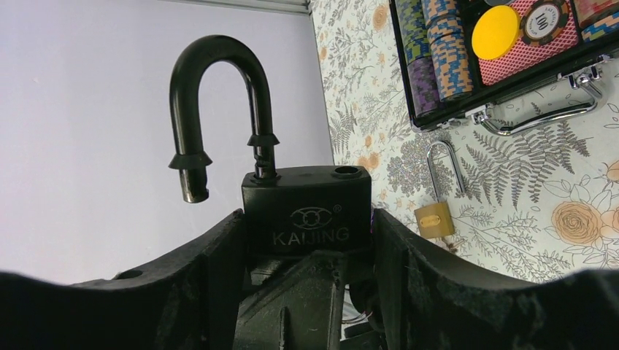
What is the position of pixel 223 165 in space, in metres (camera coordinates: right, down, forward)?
(-0.205, -0.031, 0.729)

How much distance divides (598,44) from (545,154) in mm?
108

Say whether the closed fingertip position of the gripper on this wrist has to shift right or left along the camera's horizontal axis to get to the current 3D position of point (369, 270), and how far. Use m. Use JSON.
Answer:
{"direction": "right", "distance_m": 0.025}

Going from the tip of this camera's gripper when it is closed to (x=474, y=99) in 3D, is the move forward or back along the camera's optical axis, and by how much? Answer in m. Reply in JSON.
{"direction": "forward", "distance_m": 0.173}

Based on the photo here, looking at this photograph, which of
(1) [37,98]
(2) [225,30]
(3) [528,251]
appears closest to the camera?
(3) [528,251]

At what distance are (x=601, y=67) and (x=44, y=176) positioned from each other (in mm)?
817

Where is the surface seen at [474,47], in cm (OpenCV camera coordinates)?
(17.2, -14.0, 33.3)

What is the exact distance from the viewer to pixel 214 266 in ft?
0.30

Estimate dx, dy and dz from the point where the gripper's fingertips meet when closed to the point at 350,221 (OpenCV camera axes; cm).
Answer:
(1.6, -0.1, -2.3)

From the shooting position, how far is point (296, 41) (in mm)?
846

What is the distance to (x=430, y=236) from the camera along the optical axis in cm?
44.0

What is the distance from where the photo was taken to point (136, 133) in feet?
2.19

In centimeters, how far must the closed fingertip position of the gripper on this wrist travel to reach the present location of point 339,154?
56.2

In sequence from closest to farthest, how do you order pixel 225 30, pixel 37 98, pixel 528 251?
pixel 528 251 < pixel 37 98 < pixel 225 30

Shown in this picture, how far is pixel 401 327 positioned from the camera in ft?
0.31

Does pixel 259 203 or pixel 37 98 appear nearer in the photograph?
pixel 259 203

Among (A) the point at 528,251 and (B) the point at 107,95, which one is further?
(B) the point at 107,95

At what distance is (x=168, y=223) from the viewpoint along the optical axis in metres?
0.67

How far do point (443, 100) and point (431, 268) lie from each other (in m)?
0.33

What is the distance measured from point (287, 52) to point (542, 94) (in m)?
0.65

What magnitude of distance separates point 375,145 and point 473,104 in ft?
0.81

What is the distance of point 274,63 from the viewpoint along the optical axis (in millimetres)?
813

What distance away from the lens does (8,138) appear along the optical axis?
582 millimetres

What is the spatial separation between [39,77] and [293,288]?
76.0cm

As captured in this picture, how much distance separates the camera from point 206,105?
73.3cm

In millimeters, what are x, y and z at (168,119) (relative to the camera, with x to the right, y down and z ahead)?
(-318, -130, 697)
